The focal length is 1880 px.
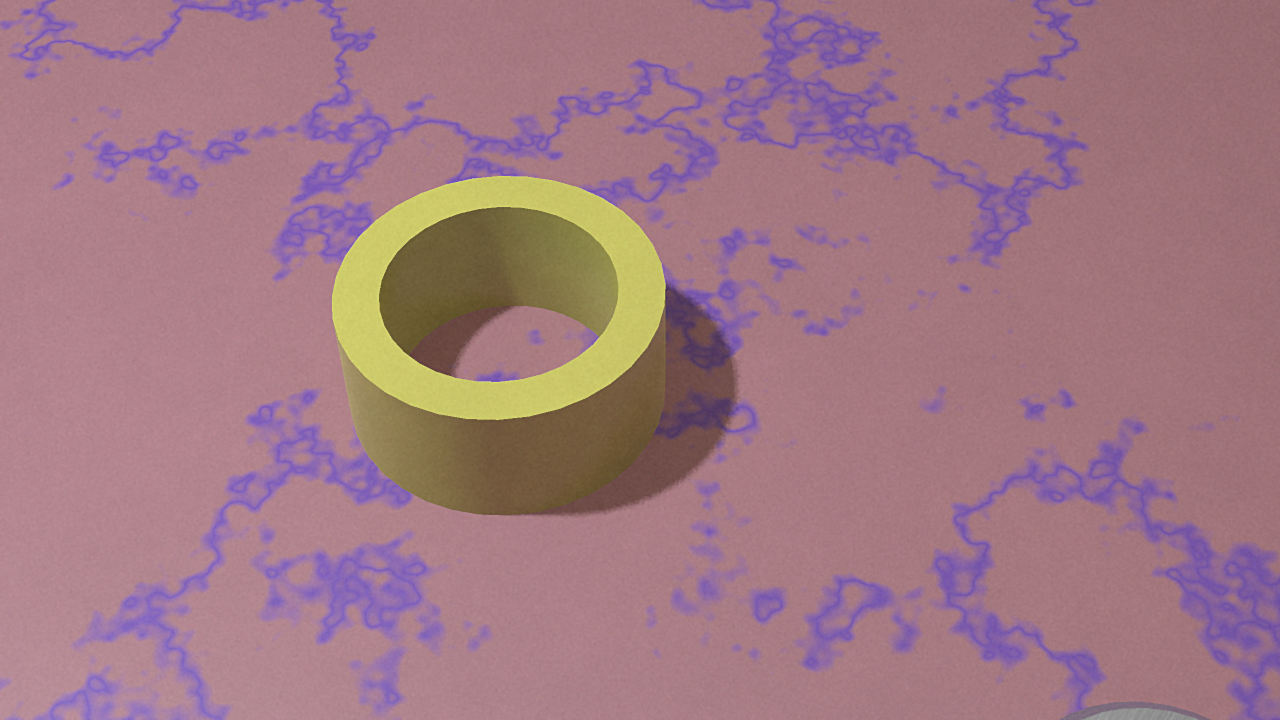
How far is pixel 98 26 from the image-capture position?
0.760 metres

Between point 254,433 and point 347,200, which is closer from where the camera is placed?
point 254,433

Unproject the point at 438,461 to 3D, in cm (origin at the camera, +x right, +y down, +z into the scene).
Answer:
(-6.2, 3.1, 58.1)

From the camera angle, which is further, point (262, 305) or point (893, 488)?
point (262, 305)

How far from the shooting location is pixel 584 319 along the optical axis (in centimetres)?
64.8

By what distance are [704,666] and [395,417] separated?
12.1cm

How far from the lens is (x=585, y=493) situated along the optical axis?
0.600 meters

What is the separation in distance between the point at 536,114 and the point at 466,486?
0.626ft

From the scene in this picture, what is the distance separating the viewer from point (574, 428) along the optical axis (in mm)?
574

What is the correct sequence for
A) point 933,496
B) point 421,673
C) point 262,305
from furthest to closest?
point 262,305, point 933,496, point 421,673

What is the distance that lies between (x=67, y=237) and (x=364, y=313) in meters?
0.154

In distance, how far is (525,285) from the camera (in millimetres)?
648

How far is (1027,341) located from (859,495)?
0.091 m

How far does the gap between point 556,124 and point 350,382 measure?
17.1 centimetres

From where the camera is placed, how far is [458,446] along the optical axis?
572 millimetres

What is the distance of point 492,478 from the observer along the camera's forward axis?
0.583 meters

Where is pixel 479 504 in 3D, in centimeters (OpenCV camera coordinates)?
(-5.1, 4.6, 59.3)

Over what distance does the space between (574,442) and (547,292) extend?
3.38 inches

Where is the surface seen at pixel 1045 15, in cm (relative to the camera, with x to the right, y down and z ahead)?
(16.4, -13.9, 75.9)

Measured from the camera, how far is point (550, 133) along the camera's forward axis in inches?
28.15

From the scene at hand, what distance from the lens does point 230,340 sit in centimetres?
64.7

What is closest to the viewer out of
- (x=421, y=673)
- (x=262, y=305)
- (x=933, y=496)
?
(x=421, y=673)
